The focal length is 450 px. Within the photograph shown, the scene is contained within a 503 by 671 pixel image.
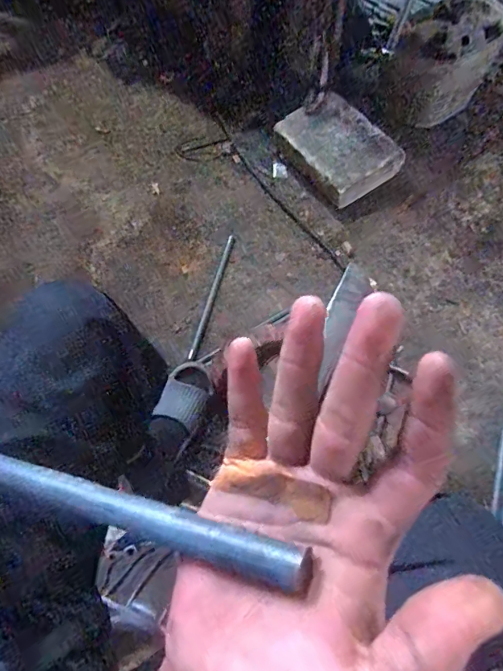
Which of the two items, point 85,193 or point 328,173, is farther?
point 85,193

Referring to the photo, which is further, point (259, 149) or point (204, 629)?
point (259, 149)

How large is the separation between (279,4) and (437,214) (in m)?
0.664

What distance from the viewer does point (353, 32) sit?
1117 millimetres

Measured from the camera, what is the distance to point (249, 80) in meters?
1.218

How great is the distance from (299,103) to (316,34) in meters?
0.159

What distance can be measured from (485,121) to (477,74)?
15.3cm

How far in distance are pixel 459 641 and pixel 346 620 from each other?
1.55 inches

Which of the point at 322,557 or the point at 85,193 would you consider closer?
the point at 322,557

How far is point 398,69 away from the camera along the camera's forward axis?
3.681 feet

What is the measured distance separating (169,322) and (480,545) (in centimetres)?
77.4

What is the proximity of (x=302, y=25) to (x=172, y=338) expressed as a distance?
2.800 ft

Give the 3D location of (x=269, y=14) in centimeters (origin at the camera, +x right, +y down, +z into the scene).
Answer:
(4.7, -81.9, 114.9)

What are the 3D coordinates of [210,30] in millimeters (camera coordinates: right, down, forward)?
(-109, -807, 1192)

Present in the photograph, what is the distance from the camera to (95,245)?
1.106 metres

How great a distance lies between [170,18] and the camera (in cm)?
120.4

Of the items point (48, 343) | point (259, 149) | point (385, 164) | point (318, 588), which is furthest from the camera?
point (259, 149)

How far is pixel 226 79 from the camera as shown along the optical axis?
123.2 centimetres

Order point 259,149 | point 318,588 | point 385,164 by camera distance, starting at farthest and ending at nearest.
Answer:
1. point 259,149
2. point 385,164
3. point 318,588

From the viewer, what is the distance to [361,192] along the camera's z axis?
112.0 cm

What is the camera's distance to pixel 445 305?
1.043 m

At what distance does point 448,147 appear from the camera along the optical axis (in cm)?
120.4

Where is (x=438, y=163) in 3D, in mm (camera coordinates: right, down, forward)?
(493, -451, 1182)
